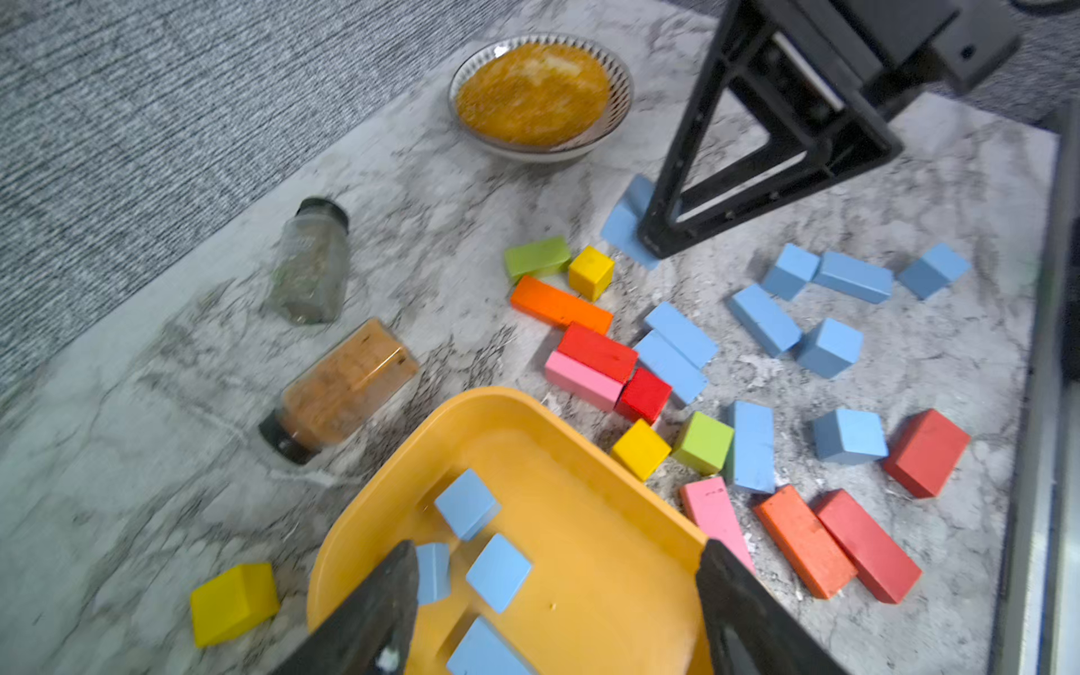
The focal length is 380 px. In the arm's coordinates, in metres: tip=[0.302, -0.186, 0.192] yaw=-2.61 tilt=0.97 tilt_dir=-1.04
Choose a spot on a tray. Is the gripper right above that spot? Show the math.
Tray: pixel (608, 563)
Going straight down, the gripper lands at: (552, 561)
Error right in the picture ≈ 0.037 m
Error up in the picture ≈ -0.001 m
Picture right, in the arm's axes = (cos(yaw), sin(yaw)) = (cos(-2.61), sin(-2.61)) = (-0.862, -0.507)
Picture up, in the arm's axes = (-sin(yaw), cos(yaw)) = (0.507, -0.862)
Move = error right * picture right + error up * picture up = 0.037 * (-0.862, -0.507) + (-0.001) * (0.507, -0.862) = (-0.032, -0.018) m
Target = tip + move = (0.302, -0.186) + (-0.032, -0.018) = (0.270, -0.204) m
Distance to move = sqrt((-0.032)^2 + (-0.018)^2) = 0.037 m
Lined up (within 0.02 m)? 0.037 >= 0.02, so no
